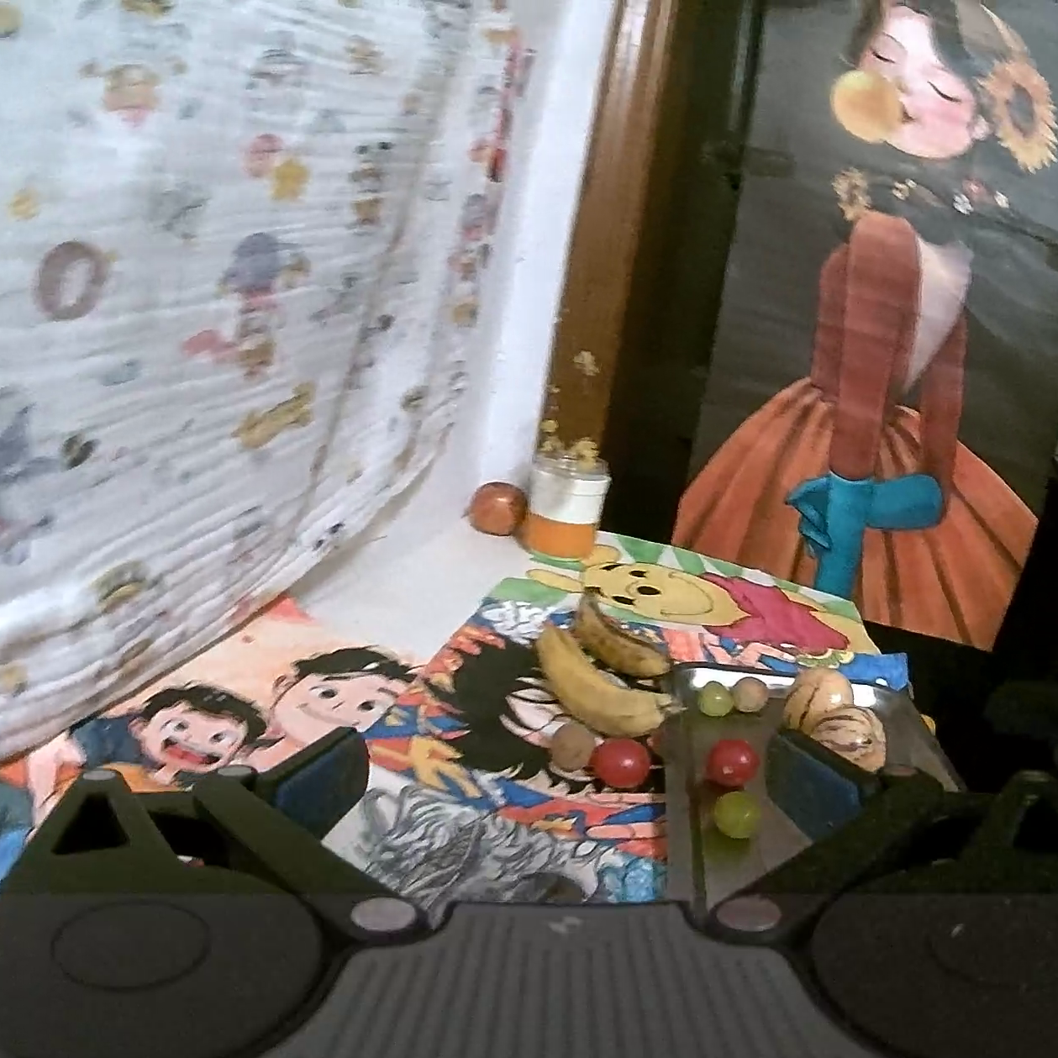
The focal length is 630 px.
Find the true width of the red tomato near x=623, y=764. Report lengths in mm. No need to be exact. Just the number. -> 32
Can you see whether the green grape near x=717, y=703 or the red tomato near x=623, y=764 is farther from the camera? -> green grape
